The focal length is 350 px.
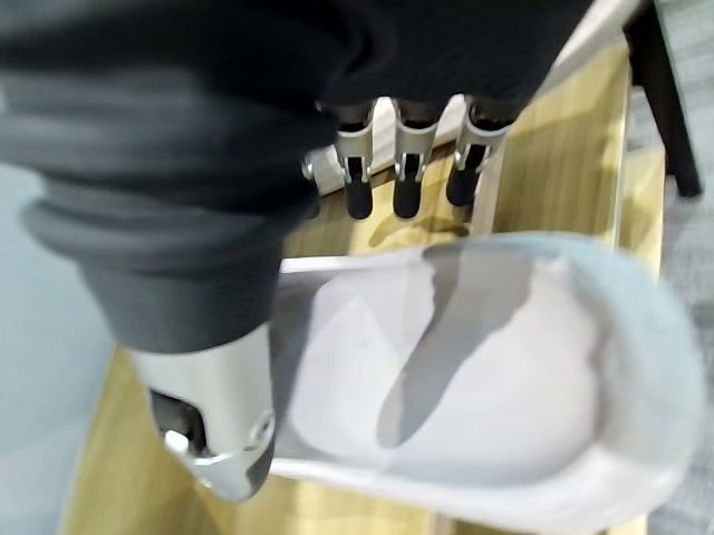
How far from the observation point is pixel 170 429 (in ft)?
0.221

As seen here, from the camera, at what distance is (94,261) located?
51mm

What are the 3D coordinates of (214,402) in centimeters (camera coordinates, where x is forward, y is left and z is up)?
(6.4, 2.3, -2.2)

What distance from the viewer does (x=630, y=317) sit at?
10.4 cm

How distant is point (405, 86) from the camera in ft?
0.234

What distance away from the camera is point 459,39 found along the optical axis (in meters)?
0.060

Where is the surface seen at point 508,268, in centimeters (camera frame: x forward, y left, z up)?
(12.8, -6.1, 0.6)

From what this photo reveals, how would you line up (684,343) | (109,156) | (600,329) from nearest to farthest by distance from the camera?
(109,156) → (684,343) → (600,329)

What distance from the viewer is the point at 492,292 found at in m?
0.135

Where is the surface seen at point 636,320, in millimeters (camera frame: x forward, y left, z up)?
(103, -87, -11)

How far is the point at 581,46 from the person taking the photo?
0.380ft

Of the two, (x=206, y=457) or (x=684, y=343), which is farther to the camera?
(x=684, y=343)

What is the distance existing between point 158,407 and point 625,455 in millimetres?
109

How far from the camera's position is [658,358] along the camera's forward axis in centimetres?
9.5

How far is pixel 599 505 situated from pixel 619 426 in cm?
3.0

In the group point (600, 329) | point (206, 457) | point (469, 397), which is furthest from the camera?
point (469, 397)

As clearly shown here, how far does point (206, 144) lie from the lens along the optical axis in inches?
1.72

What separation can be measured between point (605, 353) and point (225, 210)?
124mm

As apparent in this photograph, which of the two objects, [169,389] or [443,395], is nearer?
[169,389]

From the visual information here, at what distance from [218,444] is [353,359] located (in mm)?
91

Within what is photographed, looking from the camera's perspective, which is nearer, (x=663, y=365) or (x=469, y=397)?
(x=663, y=365)

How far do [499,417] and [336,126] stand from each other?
128 millimetres

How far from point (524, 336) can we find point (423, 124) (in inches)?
3.49
